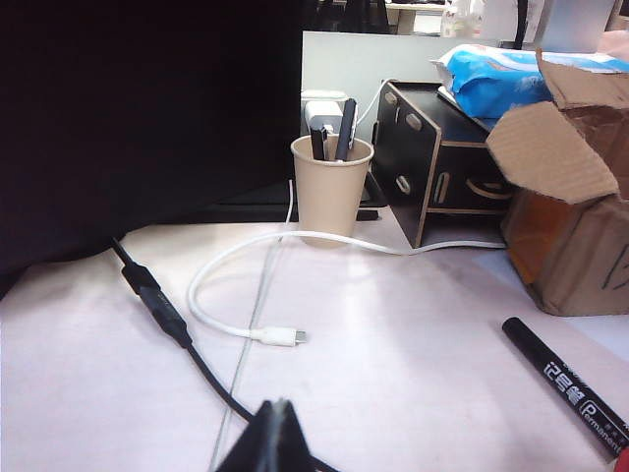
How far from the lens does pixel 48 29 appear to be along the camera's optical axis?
0.25 m

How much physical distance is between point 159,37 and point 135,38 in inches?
0.65

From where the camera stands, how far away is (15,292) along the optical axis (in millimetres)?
351

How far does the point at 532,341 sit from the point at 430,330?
70mm

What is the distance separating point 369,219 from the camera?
0.49m

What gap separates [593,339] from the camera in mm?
342

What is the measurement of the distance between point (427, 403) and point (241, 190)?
241 millimetres

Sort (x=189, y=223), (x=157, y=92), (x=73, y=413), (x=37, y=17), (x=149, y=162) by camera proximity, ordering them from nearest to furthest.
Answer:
(x=37, y=17) < (x=73, y=413) < (x=157, y=92) < (x=149, y=162) < (x=189, y=223)

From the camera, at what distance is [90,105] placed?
0.931ft

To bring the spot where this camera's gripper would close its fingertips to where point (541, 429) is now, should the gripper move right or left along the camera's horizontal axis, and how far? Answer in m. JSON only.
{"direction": "right", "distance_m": 0.141}

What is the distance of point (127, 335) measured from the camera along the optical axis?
318mm

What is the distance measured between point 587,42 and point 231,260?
469mm

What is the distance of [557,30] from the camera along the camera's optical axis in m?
0.50

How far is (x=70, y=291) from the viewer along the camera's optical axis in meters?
0.36

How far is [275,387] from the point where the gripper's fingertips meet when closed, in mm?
200

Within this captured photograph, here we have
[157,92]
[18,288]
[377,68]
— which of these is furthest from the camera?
[377,68]

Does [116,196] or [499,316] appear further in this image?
[499,316]

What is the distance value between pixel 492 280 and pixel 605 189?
149mm

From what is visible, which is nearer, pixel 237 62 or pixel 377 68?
pixel 237 62

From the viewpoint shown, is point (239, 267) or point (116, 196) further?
point (239, 267)

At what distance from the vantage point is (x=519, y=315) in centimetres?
36.2

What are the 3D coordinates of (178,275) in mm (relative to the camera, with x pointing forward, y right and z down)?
(381, -123, 33)

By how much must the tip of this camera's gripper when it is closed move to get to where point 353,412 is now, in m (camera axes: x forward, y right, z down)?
(0.178, 0.028, 0.069)

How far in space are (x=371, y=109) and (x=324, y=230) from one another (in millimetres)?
249

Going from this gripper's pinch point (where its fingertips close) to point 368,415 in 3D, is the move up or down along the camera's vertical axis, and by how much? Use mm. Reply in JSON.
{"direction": "down", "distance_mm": 70}

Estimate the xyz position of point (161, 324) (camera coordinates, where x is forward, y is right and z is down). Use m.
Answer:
(0.314, -0.113, 0.061)

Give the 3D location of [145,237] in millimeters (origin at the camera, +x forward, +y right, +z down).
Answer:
(430, -170, 0)
